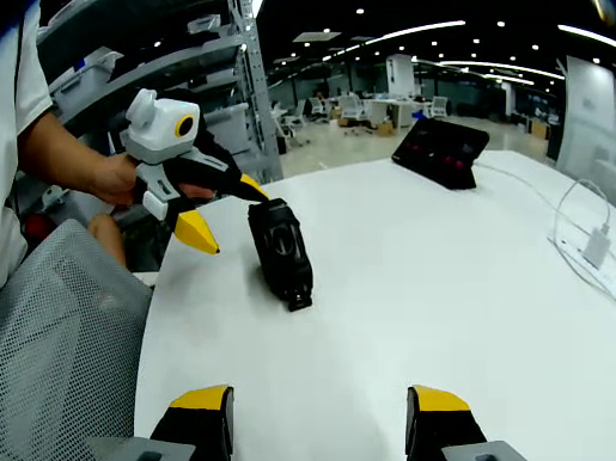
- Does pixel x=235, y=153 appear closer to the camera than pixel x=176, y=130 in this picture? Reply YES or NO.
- NO
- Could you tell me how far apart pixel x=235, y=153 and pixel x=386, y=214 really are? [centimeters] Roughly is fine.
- 99 centimetres
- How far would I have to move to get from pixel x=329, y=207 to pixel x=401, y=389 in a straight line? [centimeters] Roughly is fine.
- 31 centimetres
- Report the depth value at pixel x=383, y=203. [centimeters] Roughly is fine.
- 41 centimetres
